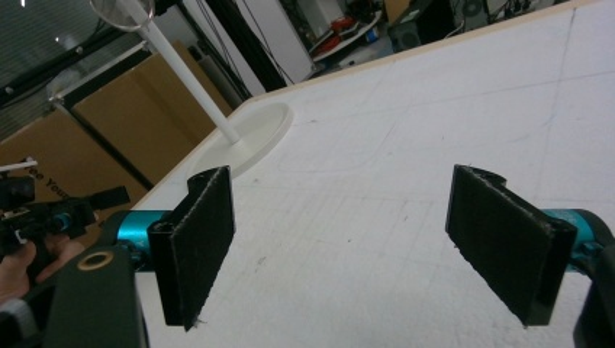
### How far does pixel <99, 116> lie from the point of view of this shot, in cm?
175.3 centimetres

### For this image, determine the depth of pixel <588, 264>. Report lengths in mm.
65 millimetres

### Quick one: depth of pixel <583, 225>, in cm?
7.1 centimetres

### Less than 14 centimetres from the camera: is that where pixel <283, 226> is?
no

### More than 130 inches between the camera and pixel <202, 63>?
no

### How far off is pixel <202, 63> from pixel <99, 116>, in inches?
28.5 inches

